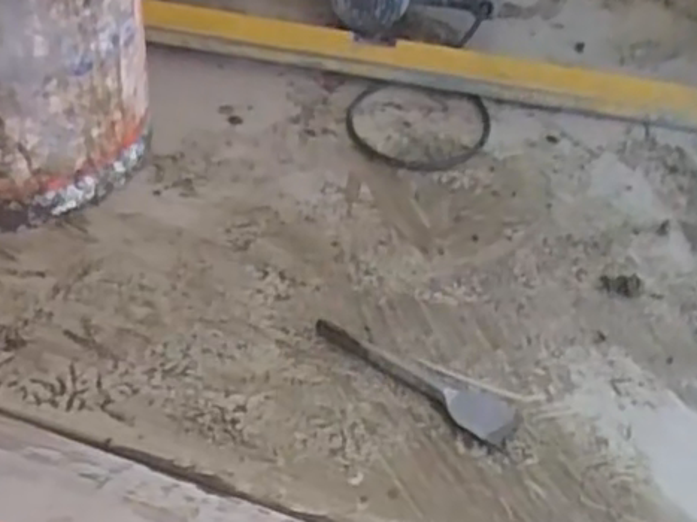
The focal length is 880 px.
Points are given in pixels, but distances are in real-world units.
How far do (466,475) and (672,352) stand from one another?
0.693 feet

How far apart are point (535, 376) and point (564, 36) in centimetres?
49.7

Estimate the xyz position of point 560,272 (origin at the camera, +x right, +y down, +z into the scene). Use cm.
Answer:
(18.3, 1.0, 75.0)

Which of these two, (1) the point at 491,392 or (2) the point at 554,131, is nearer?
(1) the point at 491,392

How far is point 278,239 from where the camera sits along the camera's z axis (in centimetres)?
76.4

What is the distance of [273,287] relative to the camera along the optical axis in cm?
72.1

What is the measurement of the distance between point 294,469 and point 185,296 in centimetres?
18.0

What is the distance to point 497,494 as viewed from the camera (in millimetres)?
599

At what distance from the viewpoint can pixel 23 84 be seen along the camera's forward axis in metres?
0.657

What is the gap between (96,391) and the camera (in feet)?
2.107

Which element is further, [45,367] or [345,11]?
[345,11]

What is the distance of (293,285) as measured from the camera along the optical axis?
28.55 inches

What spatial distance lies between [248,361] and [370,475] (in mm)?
131

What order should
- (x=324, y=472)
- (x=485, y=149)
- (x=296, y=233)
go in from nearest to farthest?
(x=324, y=472) → (x=296, y=233) → (x=485, y=149)

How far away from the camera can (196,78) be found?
902mm

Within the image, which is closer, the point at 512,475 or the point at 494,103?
the point at 512,475

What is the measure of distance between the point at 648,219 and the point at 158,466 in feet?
1.592

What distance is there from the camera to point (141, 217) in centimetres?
77.0

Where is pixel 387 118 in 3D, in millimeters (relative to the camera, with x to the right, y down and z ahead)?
(39, -144, 883)

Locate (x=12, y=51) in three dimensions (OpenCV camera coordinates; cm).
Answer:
(-24.0, -15.0, 63.7)

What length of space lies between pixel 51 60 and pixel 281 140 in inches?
9.65

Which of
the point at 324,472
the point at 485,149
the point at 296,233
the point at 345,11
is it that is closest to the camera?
the point at 324,472

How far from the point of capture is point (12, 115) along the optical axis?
675 millimetres
